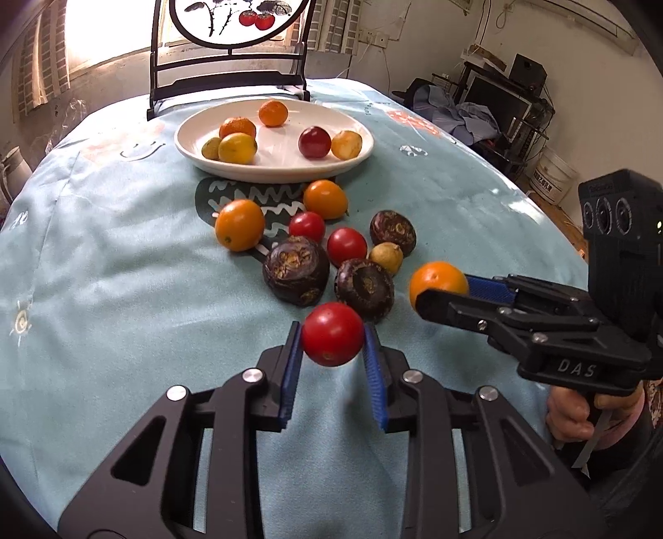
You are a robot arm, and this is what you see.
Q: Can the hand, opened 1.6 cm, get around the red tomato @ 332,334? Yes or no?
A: no
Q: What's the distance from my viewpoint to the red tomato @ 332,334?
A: 11 cm, roughly.
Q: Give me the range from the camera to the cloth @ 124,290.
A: That's 14 cm.
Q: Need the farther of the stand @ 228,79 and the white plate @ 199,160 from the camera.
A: The stand is deeper.
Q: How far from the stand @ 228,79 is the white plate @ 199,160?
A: I'd say 39 cm.
